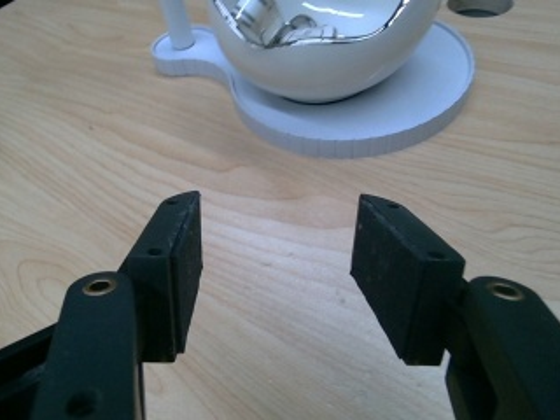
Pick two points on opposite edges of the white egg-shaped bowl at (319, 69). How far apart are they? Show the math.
Actual size ≈ 10.6 cm
Edges: (223, 51), (412, 51)
Size in pixels = 412 − 223 = 189 px
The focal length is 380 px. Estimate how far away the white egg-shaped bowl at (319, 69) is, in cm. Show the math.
Distance = focal length × actual size / size in pixels = 380 × 10.6 / 189 = 21.3 cm
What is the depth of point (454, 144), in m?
0.228
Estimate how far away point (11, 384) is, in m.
0.063
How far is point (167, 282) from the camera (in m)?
0.076
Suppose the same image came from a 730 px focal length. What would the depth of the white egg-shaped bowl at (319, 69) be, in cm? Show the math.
Distance = focal length × actual size / size in pixels = 730 × 10.6 / 189 = 40.9 cm
